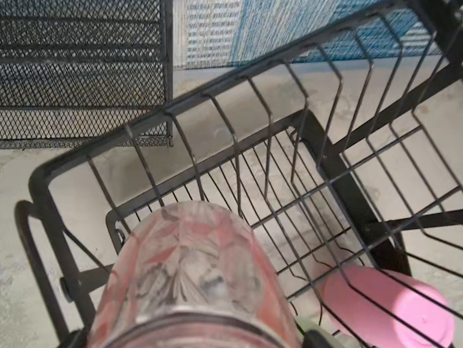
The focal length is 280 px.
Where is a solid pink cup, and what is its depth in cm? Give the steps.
Pixel: (375, 326)
Edge pixels: (378, 346), (399, 273)
Apparent span = √((399 - 378)² + (346 - 273)²) = 76 px
Real span ≈ 6.8 cm
Depth = focal length × real span / apparent span = 280 × 6.8 / 76 = 25.1 cm
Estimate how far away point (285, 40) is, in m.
0.421
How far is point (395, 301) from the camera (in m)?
0.257
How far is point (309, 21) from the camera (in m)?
0.390
